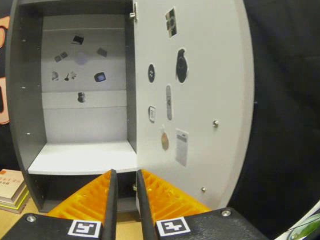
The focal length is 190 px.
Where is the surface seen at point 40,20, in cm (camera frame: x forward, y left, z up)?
(50.4, 44.1, 42.6)

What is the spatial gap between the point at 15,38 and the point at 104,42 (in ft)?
1.25

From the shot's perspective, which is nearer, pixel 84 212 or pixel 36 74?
pixel 84 212

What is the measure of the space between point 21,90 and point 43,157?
25.4 centimetres

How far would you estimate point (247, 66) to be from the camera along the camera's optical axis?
0.491ft

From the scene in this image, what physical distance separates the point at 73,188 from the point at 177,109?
57.3cm

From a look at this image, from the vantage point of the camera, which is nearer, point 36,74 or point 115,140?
point 36,74

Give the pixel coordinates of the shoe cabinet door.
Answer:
(195, 69)

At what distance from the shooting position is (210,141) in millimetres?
208

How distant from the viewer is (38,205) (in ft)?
1.43

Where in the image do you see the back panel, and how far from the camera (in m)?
(81, 69), 0.645 m

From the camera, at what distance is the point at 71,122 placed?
0.67 metres

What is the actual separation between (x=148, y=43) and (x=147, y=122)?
0.19m

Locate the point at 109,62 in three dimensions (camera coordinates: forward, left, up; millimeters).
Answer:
(679, 194, 253)

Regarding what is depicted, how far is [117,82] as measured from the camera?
0.70 meters

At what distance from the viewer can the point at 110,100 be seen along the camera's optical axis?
0.70 metres

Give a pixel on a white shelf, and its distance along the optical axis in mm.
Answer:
[83, 158], 543 mm

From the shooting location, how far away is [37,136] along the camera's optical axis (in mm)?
535

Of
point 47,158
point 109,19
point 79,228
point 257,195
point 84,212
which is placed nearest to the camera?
point 79,228

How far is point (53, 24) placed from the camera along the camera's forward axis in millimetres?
563
